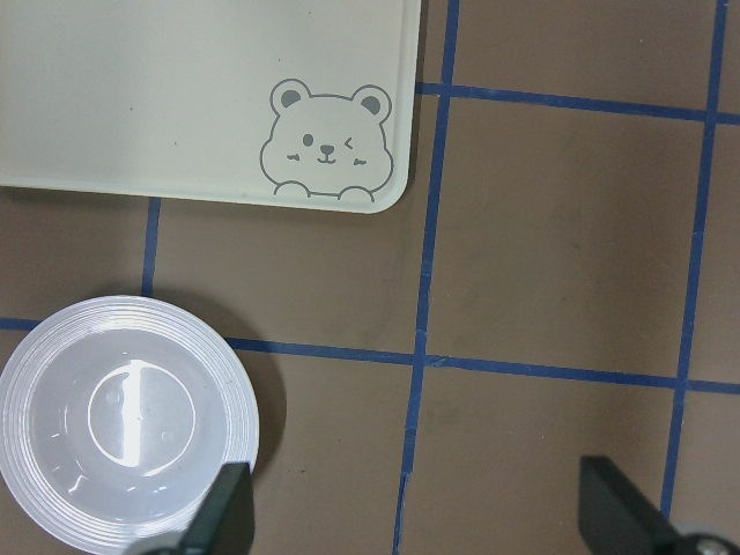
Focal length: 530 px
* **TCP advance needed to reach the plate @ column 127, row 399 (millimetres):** 306
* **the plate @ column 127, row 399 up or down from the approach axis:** down
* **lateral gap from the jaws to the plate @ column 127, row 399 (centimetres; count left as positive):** 23
